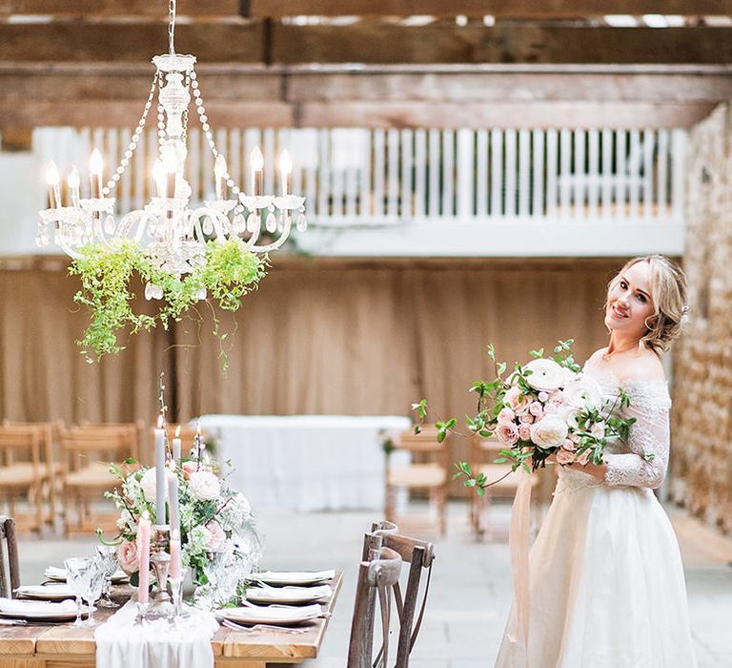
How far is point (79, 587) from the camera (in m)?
5.949
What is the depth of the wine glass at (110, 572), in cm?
630.2
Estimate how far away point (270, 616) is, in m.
5.949
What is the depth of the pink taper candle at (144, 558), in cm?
571.0
